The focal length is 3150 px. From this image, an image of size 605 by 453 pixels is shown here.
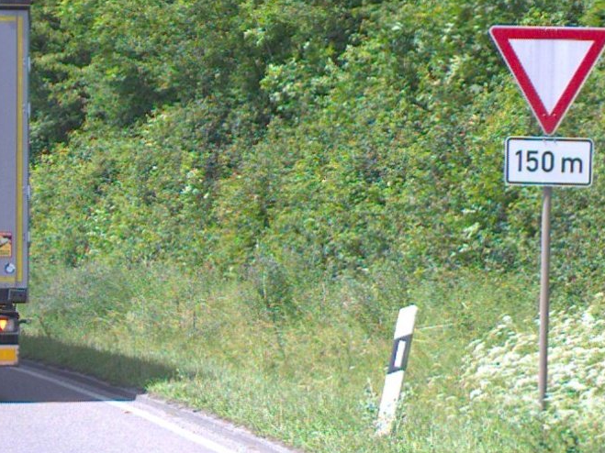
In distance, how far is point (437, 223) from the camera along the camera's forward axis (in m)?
36.3

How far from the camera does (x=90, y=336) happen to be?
4220cm

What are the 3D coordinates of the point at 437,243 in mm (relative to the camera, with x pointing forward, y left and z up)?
(34903, -1488, -185)

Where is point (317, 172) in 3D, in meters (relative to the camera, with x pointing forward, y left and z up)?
(43.05, -0.20, 0.72)

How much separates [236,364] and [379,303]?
5.71 ft

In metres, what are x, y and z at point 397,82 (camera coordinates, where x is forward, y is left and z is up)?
(42.14, -1.26, 1.92)

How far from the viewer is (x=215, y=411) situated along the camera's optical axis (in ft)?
92.0

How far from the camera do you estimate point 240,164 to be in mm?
50049

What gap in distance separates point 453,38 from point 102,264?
2085 centimetres

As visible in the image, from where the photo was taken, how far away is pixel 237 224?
47999 mm

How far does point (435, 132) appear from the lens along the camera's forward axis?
123 ft

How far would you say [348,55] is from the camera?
46.8 m

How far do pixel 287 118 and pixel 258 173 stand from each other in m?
6.25

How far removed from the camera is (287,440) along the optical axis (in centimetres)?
2368

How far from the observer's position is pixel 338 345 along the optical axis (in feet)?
111
